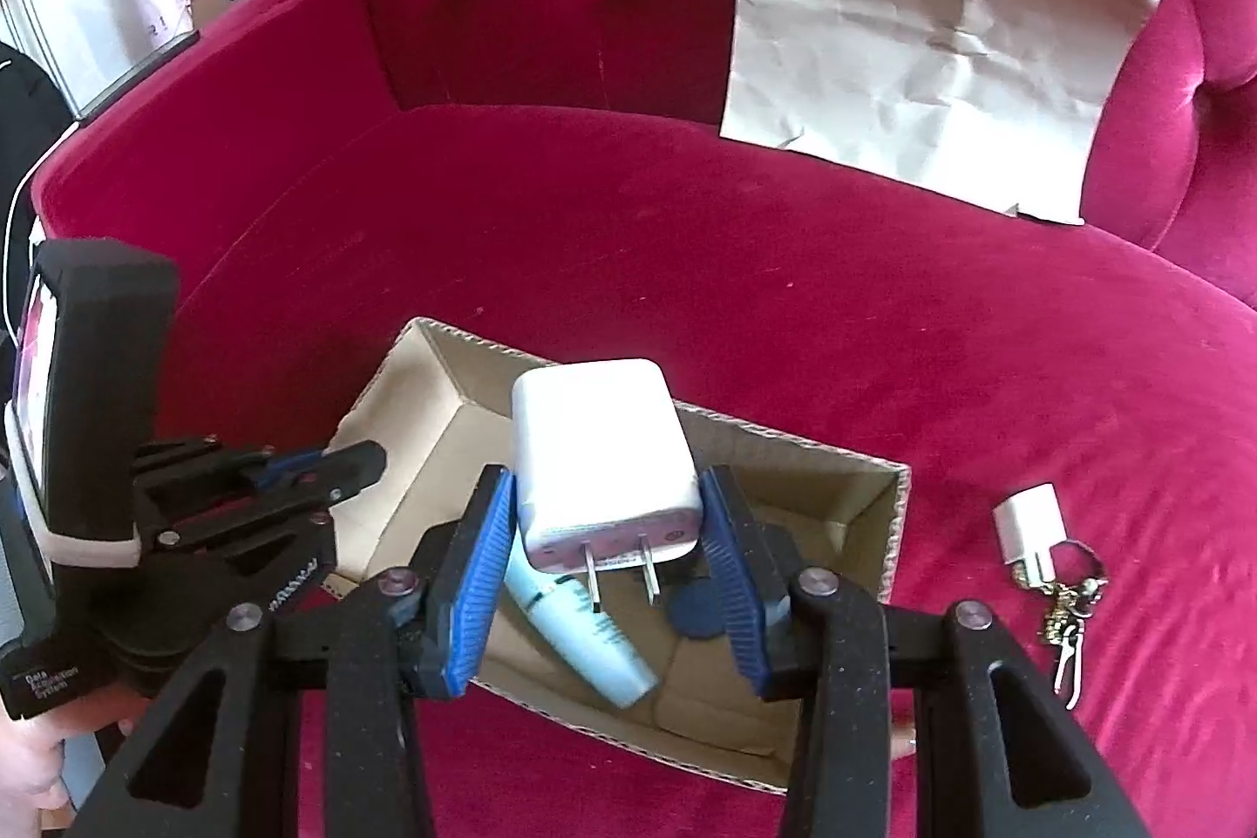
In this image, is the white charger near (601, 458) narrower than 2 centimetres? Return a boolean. false
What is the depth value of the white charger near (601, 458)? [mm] approximately 120 millimetres
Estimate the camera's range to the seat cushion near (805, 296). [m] approximately 0.292 metres
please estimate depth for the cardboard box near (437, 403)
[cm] approximately 25.5 centimetres
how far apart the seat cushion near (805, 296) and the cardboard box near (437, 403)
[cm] approximately 20.9 centimetres
